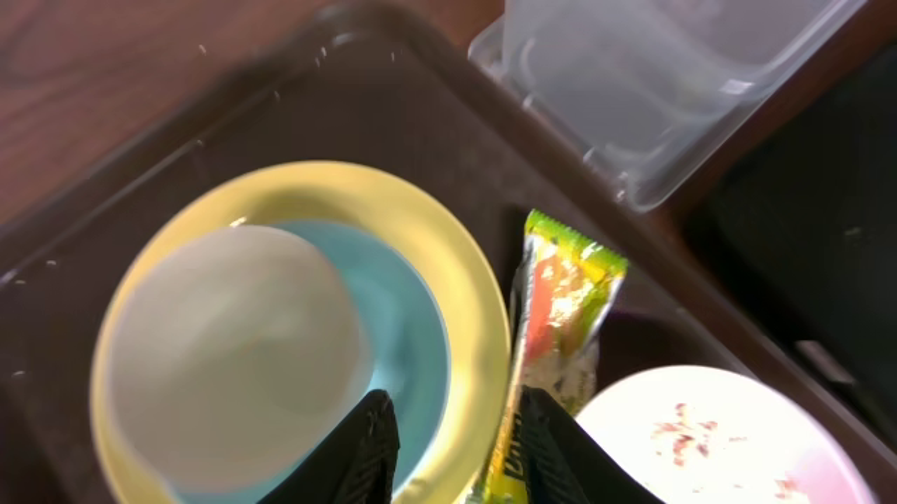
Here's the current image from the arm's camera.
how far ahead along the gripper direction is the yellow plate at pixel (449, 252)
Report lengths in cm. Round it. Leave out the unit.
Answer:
13
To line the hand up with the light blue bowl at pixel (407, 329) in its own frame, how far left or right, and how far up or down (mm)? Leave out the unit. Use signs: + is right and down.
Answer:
-19, 46
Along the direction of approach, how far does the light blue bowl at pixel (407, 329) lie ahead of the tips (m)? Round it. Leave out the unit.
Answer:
0.09
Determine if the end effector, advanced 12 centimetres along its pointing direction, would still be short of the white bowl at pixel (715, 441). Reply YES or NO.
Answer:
NO
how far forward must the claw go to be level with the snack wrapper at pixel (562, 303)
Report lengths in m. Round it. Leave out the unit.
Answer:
0.12
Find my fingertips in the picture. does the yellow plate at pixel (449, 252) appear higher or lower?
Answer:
higher
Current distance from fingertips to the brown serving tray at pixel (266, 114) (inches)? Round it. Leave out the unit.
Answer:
9
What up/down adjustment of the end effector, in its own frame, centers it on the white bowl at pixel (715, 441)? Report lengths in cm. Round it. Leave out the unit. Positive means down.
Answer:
9
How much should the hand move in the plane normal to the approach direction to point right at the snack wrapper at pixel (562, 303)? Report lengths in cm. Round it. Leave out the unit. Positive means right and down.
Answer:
5, 5
